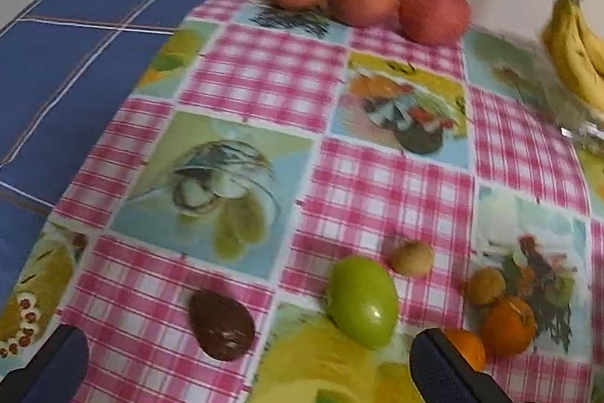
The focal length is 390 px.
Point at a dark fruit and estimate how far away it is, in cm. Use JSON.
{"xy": [221, 324], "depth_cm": 19.0}
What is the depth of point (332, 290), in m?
0.203
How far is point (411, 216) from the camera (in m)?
0.249
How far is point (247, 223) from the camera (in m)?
0.253
